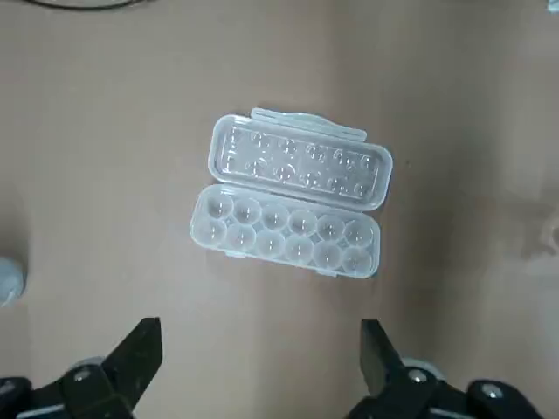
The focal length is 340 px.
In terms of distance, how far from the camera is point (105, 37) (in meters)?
0.55

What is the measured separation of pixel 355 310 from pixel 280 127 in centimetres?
34.6

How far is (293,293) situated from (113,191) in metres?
0.36

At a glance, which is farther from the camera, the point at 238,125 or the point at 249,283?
the point at 249,283

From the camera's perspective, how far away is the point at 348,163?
58.2 centimetres

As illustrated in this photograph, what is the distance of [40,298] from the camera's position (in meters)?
0.60

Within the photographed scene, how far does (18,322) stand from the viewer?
0.61 meters

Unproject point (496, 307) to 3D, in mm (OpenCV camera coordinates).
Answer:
(392, 170, 610)

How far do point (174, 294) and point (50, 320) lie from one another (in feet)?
0.77

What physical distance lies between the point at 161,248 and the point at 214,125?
0.766 ft

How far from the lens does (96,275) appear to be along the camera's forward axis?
0.60m

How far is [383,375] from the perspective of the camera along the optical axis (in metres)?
0.11

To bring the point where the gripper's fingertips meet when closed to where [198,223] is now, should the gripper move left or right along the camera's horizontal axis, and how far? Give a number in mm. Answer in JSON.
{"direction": "left", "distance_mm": 126}

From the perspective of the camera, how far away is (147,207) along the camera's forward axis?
0.59m

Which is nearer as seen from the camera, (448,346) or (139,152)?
(139,152)

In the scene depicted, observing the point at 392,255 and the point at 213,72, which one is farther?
the point at 392,255

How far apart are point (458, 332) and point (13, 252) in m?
0.81

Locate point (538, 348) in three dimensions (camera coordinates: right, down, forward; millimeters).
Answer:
(474, 248, 619)

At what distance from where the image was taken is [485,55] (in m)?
0.56

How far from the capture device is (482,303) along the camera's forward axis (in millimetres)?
609

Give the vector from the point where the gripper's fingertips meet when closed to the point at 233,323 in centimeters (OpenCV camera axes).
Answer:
(-7.7, 14.6, 45.4)

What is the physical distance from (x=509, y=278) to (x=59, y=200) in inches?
31.83

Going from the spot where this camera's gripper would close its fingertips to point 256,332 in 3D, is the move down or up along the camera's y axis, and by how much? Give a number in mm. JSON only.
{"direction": "down", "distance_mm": 162}

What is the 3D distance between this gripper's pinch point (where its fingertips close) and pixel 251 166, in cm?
44.4

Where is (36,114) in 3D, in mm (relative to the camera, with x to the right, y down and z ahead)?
(-412, -168, 566)
